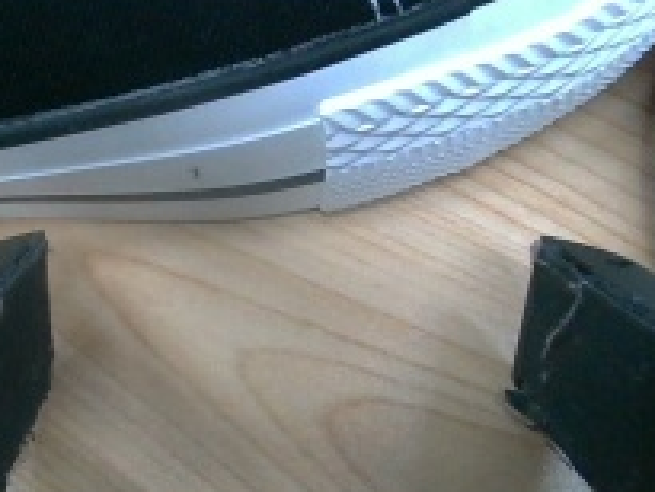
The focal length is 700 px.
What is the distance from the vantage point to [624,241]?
0.125 m

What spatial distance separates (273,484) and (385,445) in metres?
0.017

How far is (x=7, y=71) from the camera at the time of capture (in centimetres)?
7.8

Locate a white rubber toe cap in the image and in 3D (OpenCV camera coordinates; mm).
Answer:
[500,62], at (22, -24, 97)

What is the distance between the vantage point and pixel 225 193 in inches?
4.10

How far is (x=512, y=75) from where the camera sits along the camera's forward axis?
9.9 centimetres

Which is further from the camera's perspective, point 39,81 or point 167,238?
point 167,238

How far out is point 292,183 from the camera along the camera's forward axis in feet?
0.344

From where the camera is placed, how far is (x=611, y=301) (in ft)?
0.263

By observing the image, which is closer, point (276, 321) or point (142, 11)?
point (142, 11)

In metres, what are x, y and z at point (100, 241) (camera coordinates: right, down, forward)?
(-0.038, -0.001, 0.111)

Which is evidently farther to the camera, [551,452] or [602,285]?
[551,452]

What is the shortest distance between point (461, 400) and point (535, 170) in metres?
0.046

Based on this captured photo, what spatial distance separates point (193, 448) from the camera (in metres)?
0.097

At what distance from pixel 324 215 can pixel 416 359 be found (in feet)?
0.093

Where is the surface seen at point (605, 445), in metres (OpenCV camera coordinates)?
(0.030, 0.022, 0.081)

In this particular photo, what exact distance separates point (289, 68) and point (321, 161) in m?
0.017

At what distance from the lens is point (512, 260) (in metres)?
0.120
